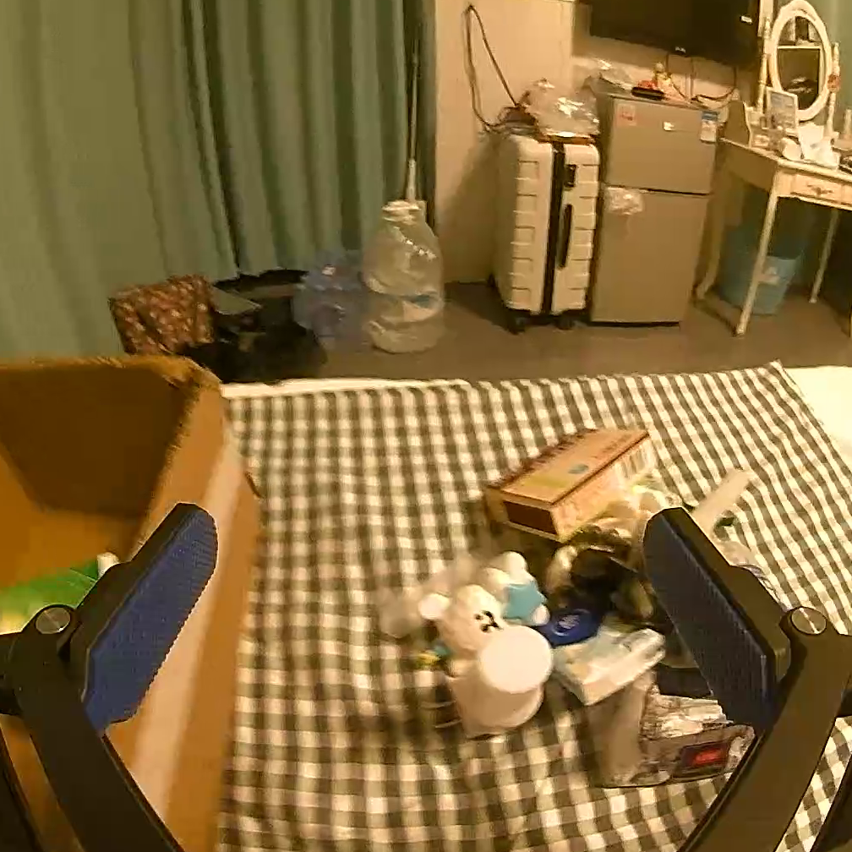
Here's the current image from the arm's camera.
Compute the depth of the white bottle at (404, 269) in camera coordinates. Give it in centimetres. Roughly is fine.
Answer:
148
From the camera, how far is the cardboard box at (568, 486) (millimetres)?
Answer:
306
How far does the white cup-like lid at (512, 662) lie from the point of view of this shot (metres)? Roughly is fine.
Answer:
0.19
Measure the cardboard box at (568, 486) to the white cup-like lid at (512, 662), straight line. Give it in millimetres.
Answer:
139
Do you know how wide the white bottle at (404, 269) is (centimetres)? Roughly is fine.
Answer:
23
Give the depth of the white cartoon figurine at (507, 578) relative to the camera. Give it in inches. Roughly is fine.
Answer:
11
